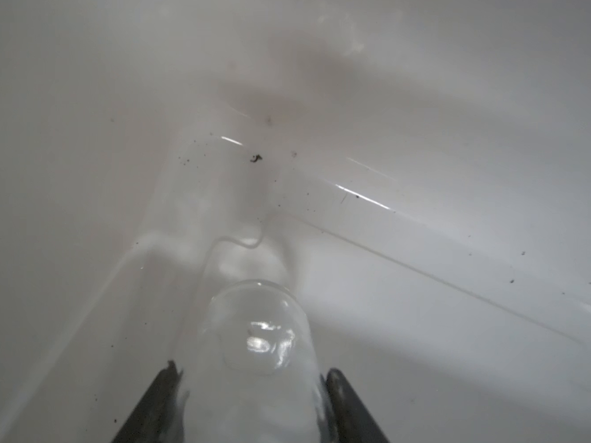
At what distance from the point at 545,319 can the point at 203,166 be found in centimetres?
18.1

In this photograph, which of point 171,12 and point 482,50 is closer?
point 171,12

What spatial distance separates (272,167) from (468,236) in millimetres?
98

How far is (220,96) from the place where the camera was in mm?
130

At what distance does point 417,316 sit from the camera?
0.157 meters

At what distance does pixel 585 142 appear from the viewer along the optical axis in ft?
0.518

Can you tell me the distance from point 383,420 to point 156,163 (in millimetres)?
162

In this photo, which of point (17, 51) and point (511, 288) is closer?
point (17, 51)

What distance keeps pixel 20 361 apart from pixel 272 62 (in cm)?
17.8

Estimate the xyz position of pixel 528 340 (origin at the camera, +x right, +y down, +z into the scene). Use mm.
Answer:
(113, 55, 168)

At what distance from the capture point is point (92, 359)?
0.438 feet

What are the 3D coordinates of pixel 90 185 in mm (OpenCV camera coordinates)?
(-94, -15, 124)

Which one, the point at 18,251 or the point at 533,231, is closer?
the point at 18,251

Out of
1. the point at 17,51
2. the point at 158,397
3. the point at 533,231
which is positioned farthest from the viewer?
the point at 533,231

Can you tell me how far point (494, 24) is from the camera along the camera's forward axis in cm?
14.4

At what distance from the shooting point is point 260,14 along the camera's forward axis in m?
0.127

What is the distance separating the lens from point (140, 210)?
130mm

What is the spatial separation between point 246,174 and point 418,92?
0.277ft

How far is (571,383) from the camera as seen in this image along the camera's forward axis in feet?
0.573

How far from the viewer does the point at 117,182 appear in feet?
0.414

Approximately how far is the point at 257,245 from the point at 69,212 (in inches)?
3.47

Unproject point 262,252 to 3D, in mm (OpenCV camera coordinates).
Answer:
(-17, 14, 141)

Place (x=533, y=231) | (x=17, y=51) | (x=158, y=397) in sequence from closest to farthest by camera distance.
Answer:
(x=158, y=397), (x=17, y=51), (x=533, y=231)
